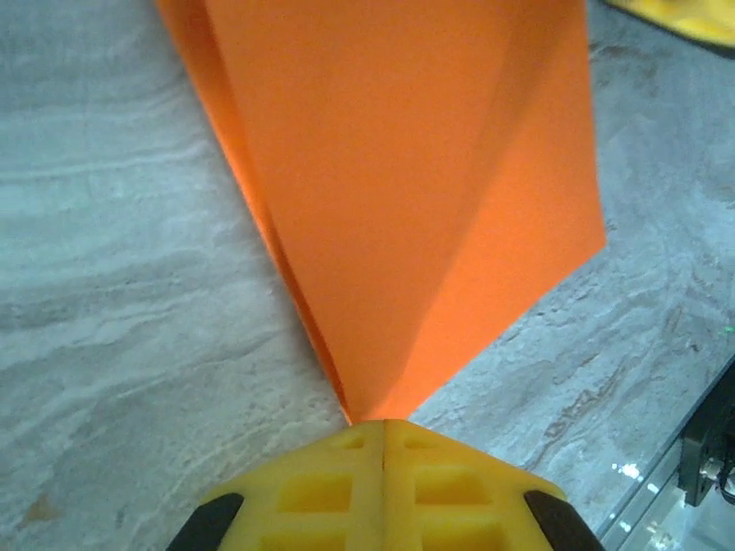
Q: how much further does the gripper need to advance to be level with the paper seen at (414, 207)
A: 1.5 cm
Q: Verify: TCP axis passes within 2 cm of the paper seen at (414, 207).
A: no
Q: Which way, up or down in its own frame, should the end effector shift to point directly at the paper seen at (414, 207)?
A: up
